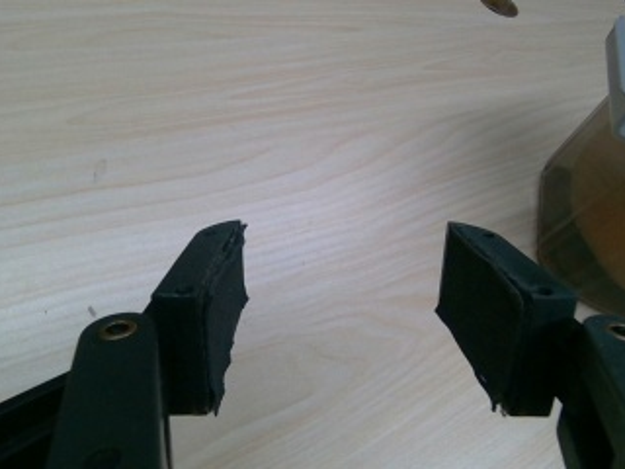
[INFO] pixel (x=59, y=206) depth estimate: 215 mm
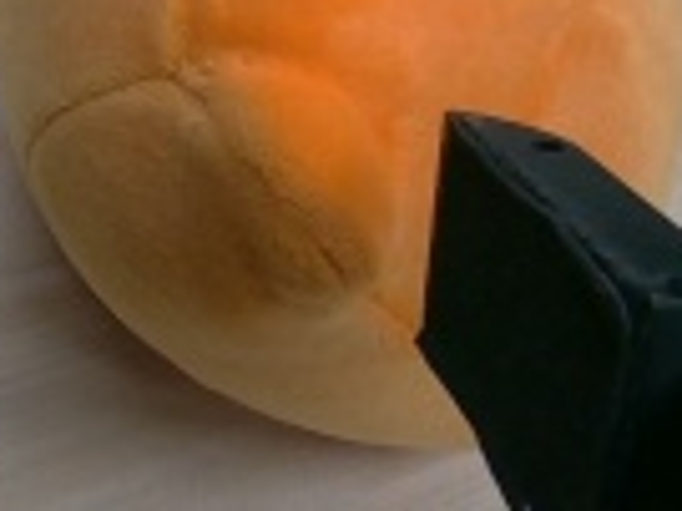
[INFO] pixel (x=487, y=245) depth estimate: 98 mm
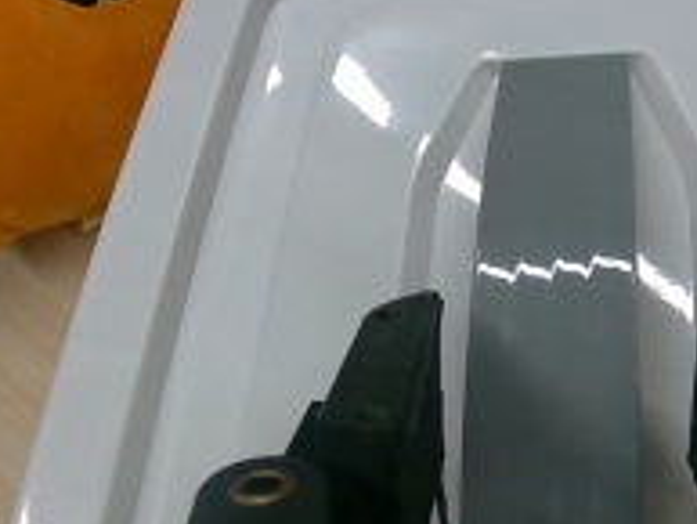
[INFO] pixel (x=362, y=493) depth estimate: 75 mm
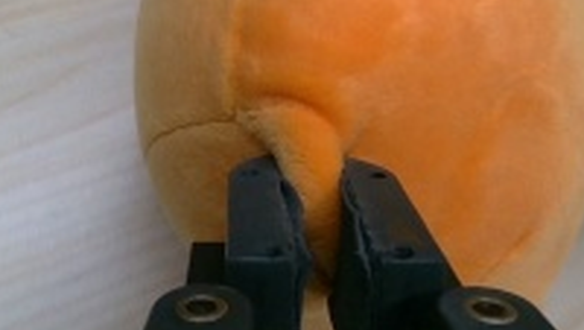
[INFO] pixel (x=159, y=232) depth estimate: 191 mm
